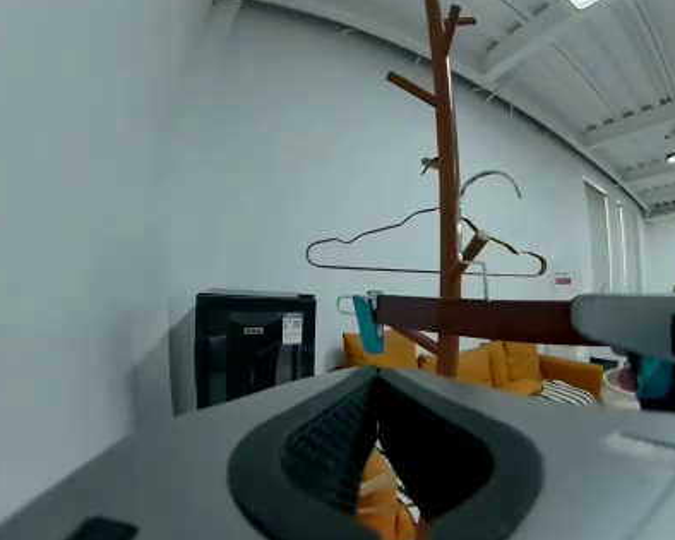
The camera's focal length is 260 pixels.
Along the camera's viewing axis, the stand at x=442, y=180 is 35 centimeters out.
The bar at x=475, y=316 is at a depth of 17 centimeters.
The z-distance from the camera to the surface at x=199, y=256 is 112 centimeters.
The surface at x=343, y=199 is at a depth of 134 centimeters.
